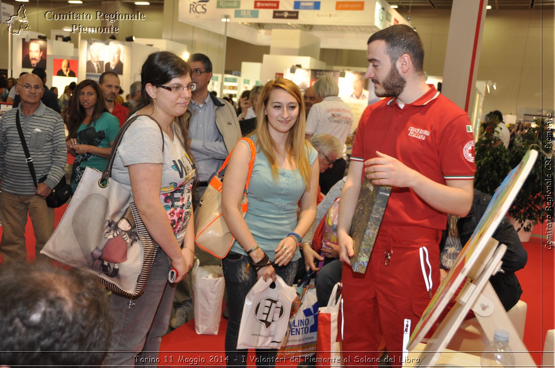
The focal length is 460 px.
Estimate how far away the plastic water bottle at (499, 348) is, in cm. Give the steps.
Endpoints: (497, 329), (497, 366)
Real size ~ 9.0 cm
Size in the image = 366 - 329 = 37 px
Distance = focal length * real size / size in the image = 460 * 9.0 / 37 = 111.9 cm
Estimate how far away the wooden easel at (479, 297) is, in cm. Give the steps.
Endpoints: (504, 245), (419, 365)
Real size ~ 35.6 cm
Size in the image = sqrt((504 - 419)**2 + (365 - 245)**2) = 147 px
Distance = focal length * real size / size in the image = 460 * 35.6 / 147 = 111.4 cm
